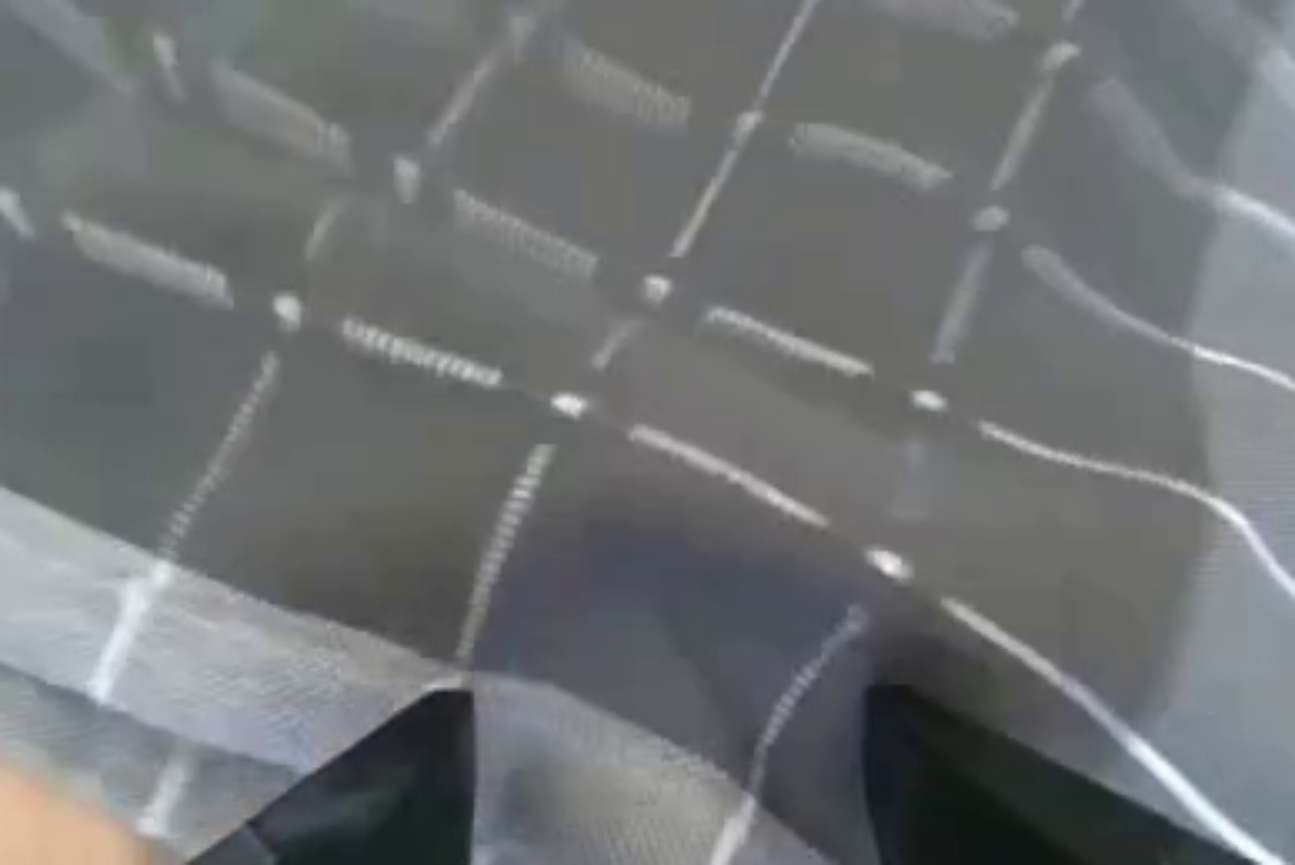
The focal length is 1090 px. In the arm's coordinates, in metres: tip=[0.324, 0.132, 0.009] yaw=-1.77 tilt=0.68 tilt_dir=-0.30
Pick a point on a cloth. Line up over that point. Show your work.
Cloth: at (258, 345)
Where the gripper would land: (674, 757)
Error right in the image ≈ -0.047 m
Error up in the image ≈ 0.047 m
Image right, in the arm's axes = (cos(yaw), sin(yaw)) = (cos(-1.77), sin(-1.77)) = (-0.198, -0.980)
Image up, in the arm's axes = (-sin(yaw), cos(yaw)) = (0.980, -0.198)
Move = error right · image right + error up · image up = -0.047 · (-0.198, -0.980) + 0.047 · (0.980, -0.198) = (0.055, 0.037) m
New position = tip + move = (0.324, 0.132) + (0.055, 0.037) = (0.379, 0.169) m
Length of the move = √(0.055² + 0.037²) = 0.066 m
Lined up before moving (within 0.02 m)? 0.066 ≥ 0.02, so no
